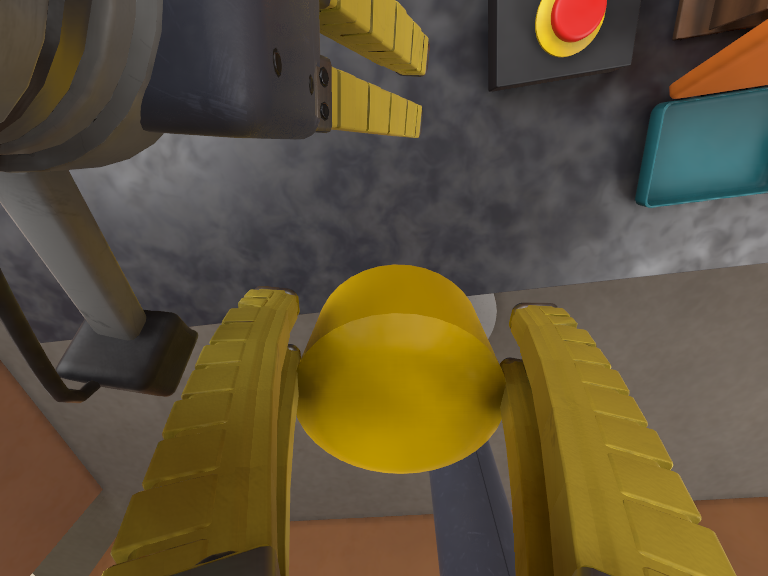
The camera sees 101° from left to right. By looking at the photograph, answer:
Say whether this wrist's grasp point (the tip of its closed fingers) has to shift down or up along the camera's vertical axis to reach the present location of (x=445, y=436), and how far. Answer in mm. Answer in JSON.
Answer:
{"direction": "down", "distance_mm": 42}

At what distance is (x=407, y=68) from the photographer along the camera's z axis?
15.3cm

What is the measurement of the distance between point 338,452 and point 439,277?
0.321 ft

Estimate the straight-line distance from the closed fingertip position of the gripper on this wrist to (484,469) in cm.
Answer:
62.4

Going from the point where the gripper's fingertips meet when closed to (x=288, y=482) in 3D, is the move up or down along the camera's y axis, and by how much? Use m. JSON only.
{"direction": "down", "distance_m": 0.036}

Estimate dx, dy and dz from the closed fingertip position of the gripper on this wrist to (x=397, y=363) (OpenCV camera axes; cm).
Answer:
(-0.3, 0.6, -2.3)

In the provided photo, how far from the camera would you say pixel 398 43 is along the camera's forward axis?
0.127 meters

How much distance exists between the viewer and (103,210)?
449 mm

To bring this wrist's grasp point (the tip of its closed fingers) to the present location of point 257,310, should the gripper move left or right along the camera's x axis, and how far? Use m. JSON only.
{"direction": "left", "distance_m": 0.055}

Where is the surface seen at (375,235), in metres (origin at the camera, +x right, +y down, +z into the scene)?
(-0.012, -0.076, 0.452)

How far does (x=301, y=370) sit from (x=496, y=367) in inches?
3.20

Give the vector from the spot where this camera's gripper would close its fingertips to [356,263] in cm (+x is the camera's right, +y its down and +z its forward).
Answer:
(-5.0, -6.1, 32.6)

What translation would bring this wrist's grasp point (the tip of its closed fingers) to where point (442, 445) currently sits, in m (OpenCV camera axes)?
(0.018, 0.047, -0.004)

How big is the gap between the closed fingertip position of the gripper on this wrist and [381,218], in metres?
0.321

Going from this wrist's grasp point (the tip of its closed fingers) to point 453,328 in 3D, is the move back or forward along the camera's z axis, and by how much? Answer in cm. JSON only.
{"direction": "back", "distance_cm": 2.3}

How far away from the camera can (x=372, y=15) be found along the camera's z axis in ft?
0.346

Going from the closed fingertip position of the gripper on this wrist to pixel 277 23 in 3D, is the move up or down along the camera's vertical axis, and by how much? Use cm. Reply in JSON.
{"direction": "up", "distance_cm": 7.0}

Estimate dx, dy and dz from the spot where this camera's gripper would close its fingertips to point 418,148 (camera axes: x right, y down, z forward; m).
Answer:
(0.036, -0.203, 0.258)

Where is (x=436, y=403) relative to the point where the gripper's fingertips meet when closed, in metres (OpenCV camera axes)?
(0.013, 0.024, -0.015)

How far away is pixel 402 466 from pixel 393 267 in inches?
3.79
